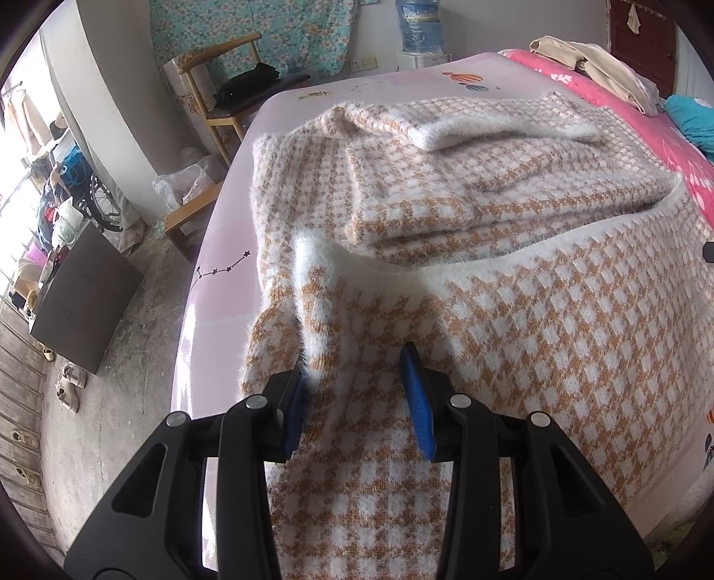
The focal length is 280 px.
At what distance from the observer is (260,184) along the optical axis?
0.20 meters

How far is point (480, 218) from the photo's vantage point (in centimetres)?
13.5

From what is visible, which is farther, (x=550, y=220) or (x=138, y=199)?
(x=138, y=199)

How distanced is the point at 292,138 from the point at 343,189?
0.08 meters

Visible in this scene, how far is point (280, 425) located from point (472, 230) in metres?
0.13

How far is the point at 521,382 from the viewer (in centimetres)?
9.6

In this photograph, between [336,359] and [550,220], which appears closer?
[336,359]

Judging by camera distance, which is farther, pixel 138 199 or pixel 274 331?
pixel 138 199

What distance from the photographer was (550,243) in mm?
118

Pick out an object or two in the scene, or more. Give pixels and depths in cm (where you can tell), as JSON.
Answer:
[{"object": "dark cabinet", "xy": [85, 304]}, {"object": "wooden chair", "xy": [235, 109], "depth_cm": 79.4}, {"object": "pale pink sheet", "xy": [223, 277], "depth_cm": 19.0}, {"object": "large fluffy sweater", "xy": [491, 201], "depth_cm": 13.6}]

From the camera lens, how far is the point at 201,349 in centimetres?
15.9

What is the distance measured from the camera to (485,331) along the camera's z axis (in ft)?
0.34

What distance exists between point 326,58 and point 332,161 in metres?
1.57

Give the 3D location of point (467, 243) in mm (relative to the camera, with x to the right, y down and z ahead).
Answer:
(60, -22, 141)

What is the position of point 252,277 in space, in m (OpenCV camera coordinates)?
(-0.075, -0.005, 0.183)

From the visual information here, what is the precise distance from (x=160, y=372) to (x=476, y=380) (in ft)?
3.18

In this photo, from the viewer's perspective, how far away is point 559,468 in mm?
47

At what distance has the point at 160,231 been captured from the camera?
3.685 feet
